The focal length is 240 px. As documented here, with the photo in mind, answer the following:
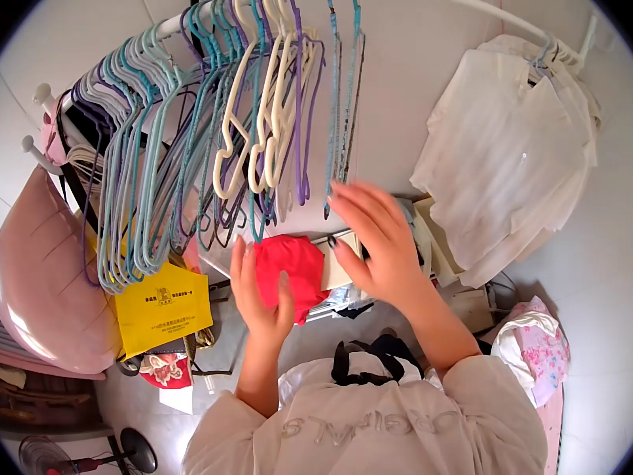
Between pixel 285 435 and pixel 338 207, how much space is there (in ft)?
0.747

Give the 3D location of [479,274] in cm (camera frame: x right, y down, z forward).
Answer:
(57.0, 12.3, 70.2)

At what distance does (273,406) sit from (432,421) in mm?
242

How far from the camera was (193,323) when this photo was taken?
1.289 feet

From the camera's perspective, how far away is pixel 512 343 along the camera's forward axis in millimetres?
572

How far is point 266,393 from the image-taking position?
294 mm

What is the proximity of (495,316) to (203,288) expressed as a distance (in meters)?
1.378

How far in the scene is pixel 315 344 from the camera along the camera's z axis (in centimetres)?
128.2

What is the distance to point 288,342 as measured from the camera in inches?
49.43

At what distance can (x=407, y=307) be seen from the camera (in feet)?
0.824

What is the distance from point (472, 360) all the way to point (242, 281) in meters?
0.312

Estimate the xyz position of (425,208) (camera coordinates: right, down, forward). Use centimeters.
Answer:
(52.5, -14.5, 108.8)

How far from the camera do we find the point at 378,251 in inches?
7.84

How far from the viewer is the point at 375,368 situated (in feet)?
1.349

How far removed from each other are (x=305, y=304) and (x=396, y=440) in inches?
32.37

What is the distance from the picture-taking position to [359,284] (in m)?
0.221

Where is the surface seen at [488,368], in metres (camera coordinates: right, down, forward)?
(0.224, 0.166, 0.221)

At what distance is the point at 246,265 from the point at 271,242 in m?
0.823
